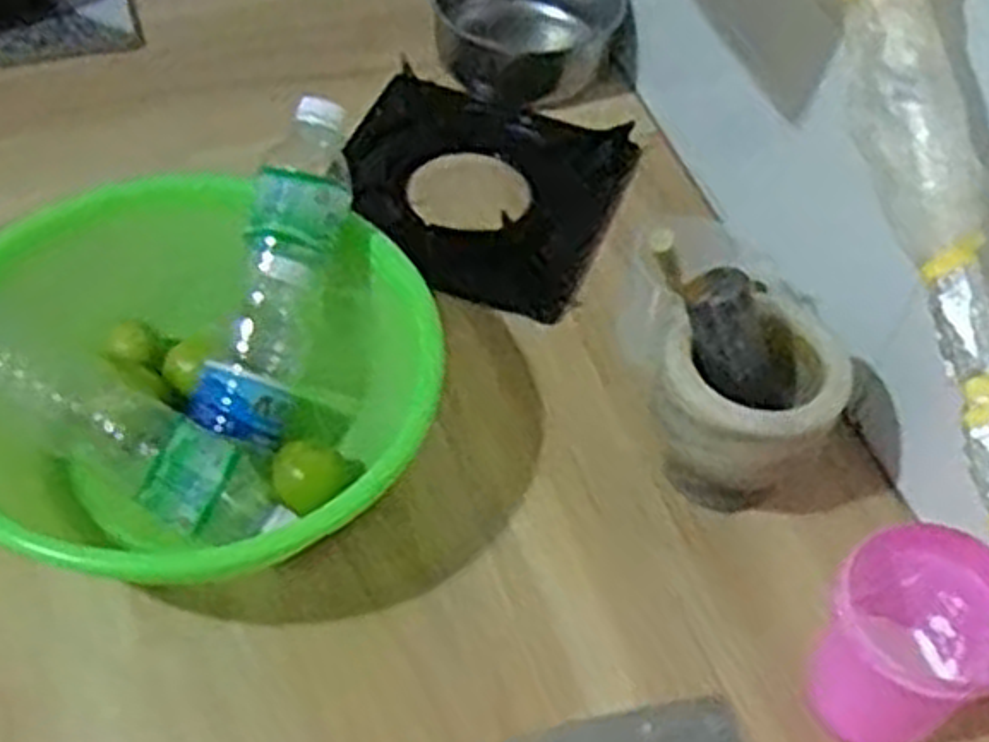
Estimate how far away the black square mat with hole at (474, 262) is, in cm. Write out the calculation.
Endpoints: (344, 149), (610, 226)
Real size ≈ 20.8 cm
Size in pixels = √((610 - 344)² + (226 - 149)²) = 277 px
Focal length ≈ 1190 px
Distance = focal length × real size / size in pixels = 1190 × 20.8 / 277 = 89.4 cm
